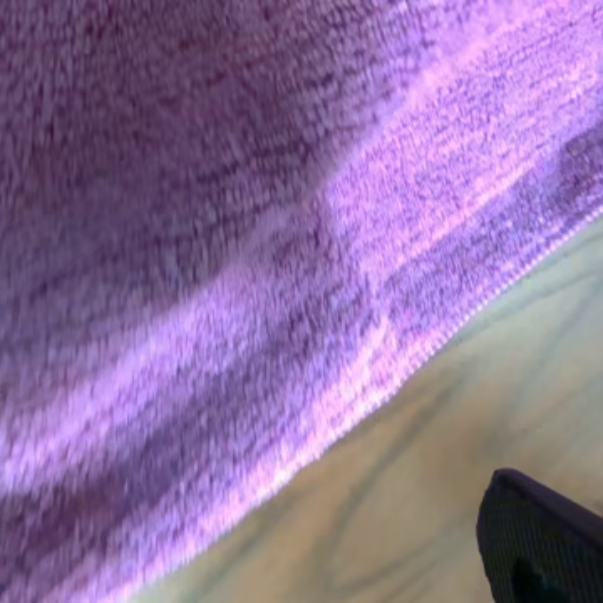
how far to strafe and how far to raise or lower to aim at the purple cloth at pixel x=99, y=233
2.2cm to the left / 4.0cm up
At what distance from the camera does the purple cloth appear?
9.8cm
